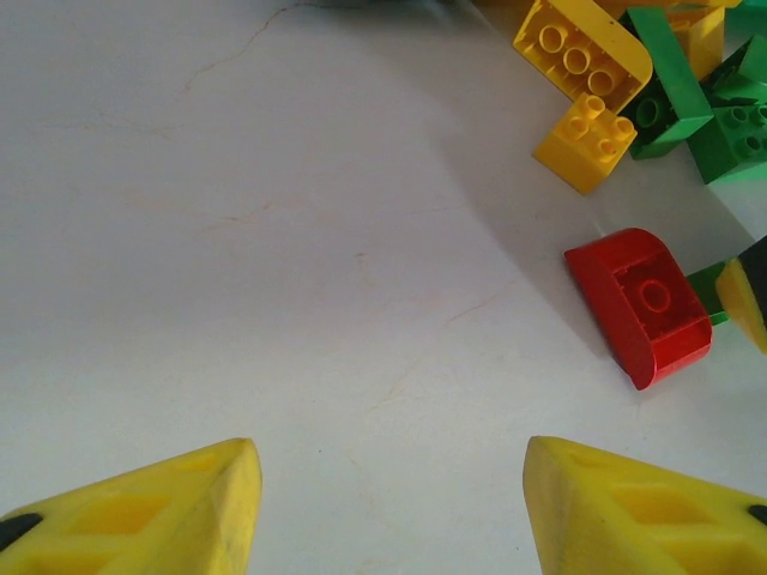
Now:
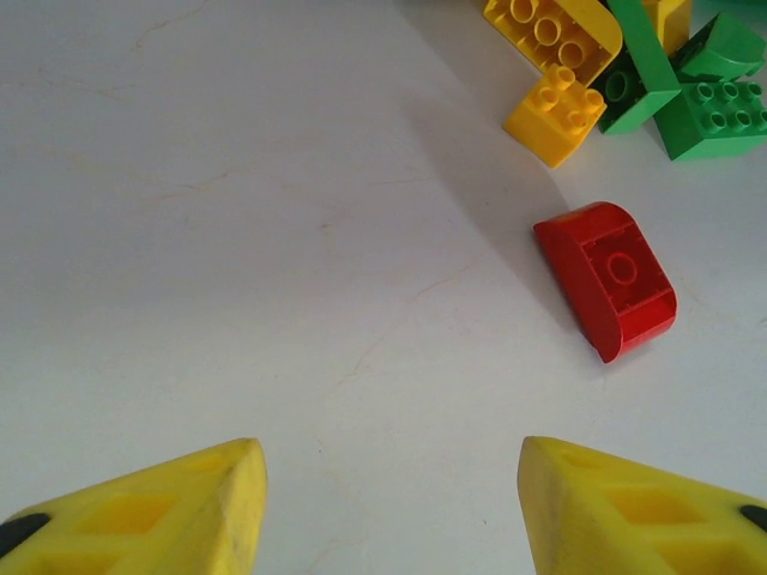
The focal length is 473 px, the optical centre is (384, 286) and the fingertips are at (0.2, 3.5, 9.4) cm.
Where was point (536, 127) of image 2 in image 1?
[566, 156]
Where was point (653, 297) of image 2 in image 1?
[687, 325]
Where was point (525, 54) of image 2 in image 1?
[554, 82]
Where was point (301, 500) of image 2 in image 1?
[337, 520]
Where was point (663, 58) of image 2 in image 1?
[694, 83]
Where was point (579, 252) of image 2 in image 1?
[610, 279]
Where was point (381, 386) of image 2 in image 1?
[415, 410]
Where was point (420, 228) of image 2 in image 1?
[451, 256]
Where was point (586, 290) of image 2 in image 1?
[618, 317]
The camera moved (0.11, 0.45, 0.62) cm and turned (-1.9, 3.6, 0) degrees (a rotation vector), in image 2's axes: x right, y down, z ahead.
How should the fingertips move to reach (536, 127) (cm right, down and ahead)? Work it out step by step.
Same point in image 1: (566, 156)
Lens distortion: small
With the camera's turn undone = (566, 156) rotated by (1.9, -3.6, 0) degrees = (534, 142)
Parallax in y = 142 - 127 = 15 px
Pixels from centre = 142 - 286 = -144 px
Depth = (focal length · move down - pixels from centre · move ahead) / parallax = (473 · 0.45 - (-144) · 0.62) / 15 = (212.85 - (-89.28)) / 15 = 302.13 / 15 = 20.1 cm
Right of the camera = (x - centre x) · depth / focal length = (536 - 384) · 20.1 / 473 = 6.5 cm
Down from the camera = (y - centre y) · depth / focal length = (127 - 286) · 20.1 / 473 = -6.8 cm
From the fingertips = (right, down, depth) - fingertips = (6.5, -6.8, 20.1) - (0.2, 3.5, 9.4) = (6.3, -10.3, 10.7) cm
Between the fingers? no
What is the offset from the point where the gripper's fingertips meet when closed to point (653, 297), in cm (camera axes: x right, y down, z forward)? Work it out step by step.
Same point in image 1: (687, 325)
Lens distortion: small
With the camera's turn undone = (687, 325) rotated by (1.9, -3.6, 0) degrees = (646, 308)
Parallax in y = 308 - 297 = 11 px
Pixels from centre = 308 - 286 = 22 px
Depth = (focal length · move down - pixels from centre · move ahead) / parallax = (473 · 0.45 - 22 · 0.62) / 11 = (212.85 - 13.64) / 11 = 199.21 / 11 = 18.1 cm
Right of the camera = (x - centre x) · depth / focal length = (653 - 384) · 18.1 / 473 = 10.3 cm
Down from the camera = (y - centre y) · depth / focal length = (297 - 286) · 18.1 / 473 = 0.4 cm
From the fingertips = (right, down, depth) - fingertips = (10.3, 0.4, 18.1) - (0.2, 3.5, 9.4) = (10.1, -3.1, 8.7) cm
Between the fingers? no
